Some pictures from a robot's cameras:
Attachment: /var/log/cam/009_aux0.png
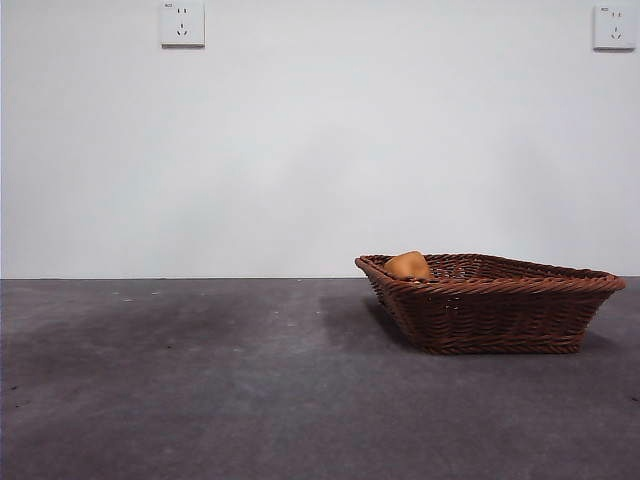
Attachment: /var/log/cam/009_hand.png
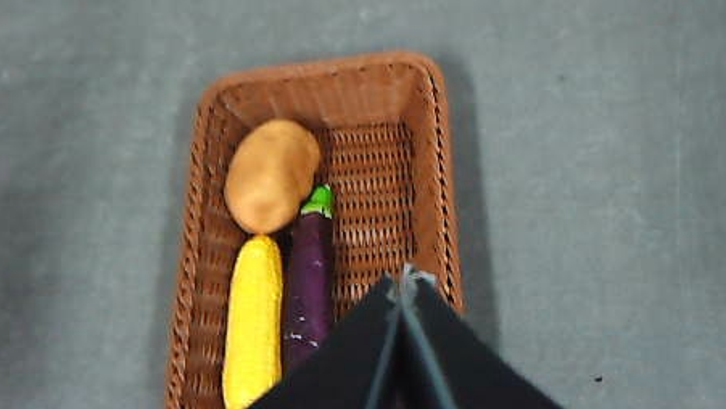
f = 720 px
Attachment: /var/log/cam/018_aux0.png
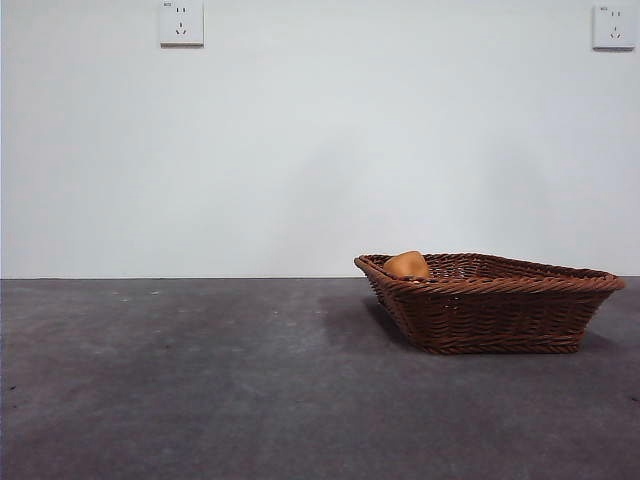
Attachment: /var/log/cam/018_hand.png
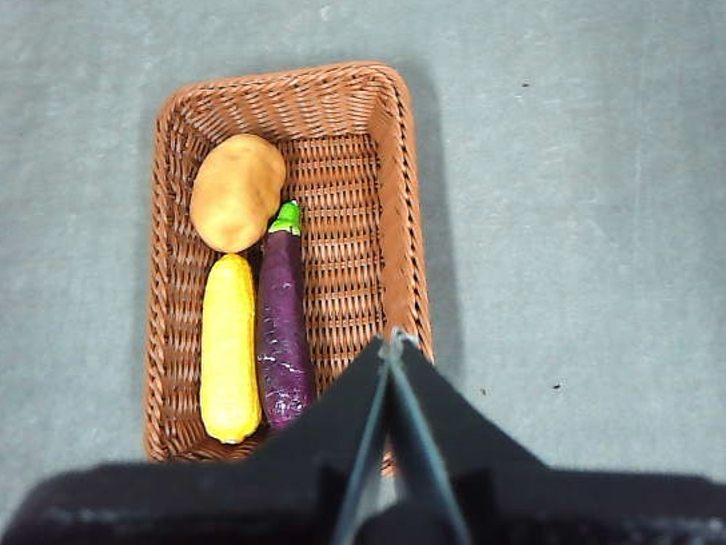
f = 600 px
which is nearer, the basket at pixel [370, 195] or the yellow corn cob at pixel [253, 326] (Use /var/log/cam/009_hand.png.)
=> the yellow corn cob
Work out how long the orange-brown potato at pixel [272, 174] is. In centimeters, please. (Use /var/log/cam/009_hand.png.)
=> around 8.8 cm
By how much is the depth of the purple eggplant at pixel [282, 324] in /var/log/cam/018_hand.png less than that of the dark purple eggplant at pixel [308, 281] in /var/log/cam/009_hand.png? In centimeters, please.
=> 8.3 cm
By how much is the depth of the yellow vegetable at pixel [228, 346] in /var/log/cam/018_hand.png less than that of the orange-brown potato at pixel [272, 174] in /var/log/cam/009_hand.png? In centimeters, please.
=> 10.5 cm
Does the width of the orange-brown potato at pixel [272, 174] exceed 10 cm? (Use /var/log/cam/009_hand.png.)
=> no
